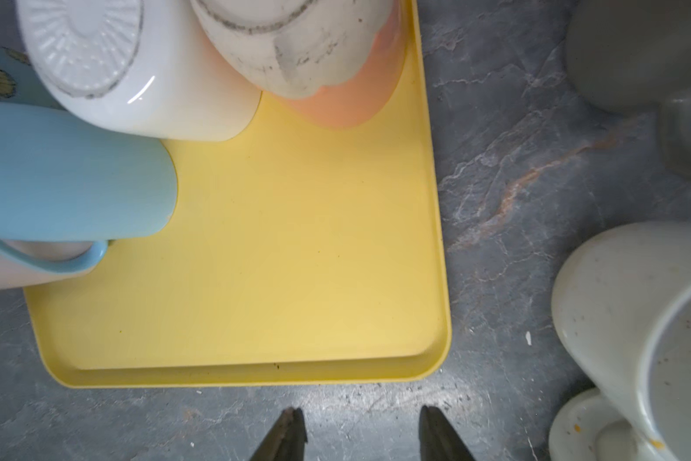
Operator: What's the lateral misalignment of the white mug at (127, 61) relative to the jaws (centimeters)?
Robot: left 10.2 centimeters
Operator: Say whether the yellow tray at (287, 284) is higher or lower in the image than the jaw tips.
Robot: higher
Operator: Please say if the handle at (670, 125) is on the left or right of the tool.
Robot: right
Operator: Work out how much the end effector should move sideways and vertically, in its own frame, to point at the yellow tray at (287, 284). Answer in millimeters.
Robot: left 55 millimeters; down 34 millimeters
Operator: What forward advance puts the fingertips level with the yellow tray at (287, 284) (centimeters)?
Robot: roughly 13.3 centimeters
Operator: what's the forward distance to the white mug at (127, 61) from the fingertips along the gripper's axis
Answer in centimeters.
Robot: roughly 9.2 centimeters
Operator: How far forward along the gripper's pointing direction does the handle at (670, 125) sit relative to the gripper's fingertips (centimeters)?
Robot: roughly 8.6 centimeters
